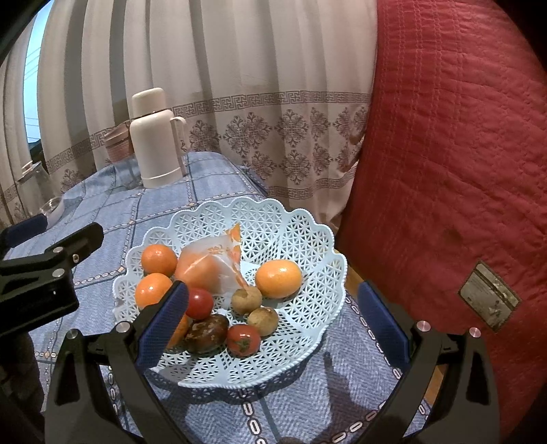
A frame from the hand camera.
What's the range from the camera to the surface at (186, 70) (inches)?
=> Somewhere near 20.6 inches.
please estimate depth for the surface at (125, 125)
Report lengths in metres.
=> Close to 0.390 metres.
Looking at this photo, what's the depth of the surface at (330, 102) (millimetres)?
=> Depth: 746 millimetres.
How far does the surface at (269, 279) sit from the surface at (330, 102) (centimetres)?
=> 82.4 centimetres or so.
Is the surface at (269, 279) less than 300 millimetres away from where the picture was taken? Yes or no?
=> Yes
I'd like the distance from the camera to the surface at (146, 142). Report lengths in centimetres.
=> It's roughly 40.2 centimetres from the lens.
